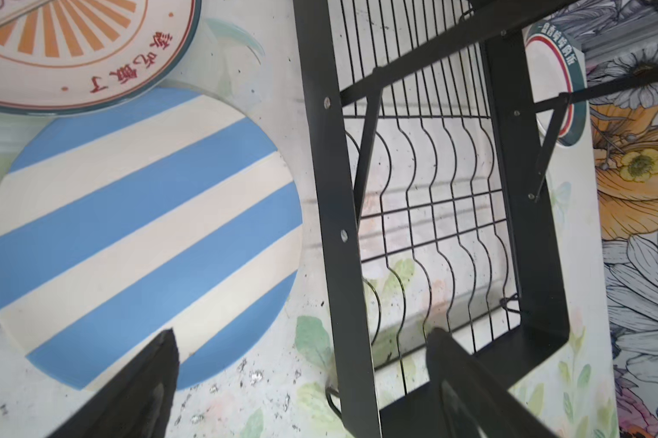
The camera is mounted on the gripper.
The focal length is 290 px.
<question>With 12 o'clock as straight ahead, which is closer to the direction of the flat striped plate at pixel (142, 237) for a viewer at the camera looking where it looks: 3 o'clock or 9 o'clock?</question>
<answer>9 o'clock</answer>
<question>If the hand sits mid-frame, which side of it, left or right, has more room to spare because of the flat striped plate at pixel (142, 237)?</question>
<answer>right</answer>
